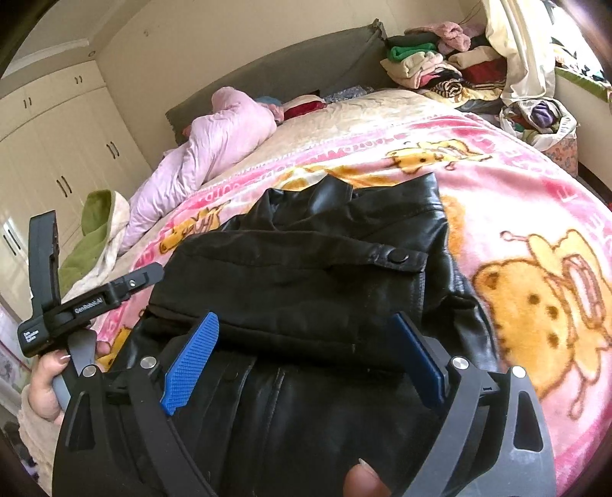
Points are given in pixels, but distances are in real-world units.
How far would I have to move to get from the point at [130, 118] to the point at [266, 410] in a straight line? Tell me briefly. Around 326.4 cm, point to point.
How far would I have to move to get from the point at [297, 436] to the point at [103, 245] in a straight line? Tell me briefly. Around 94.7 cm, point to point.
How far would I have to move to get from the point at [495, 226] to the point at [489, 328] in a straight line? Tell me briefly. Around 15.2 cm, point to point.
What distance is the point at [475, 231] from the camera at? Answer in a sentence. I'd say 22.4 cm.
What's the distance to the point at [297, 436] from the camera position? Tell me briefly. About 13.7 cm from the camera.
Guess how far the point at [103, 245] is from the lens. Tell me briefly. About 66.1 cm from the camera.
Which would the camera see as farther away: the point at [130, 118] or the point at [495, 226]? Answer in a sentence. The point at [130, 118] is further.
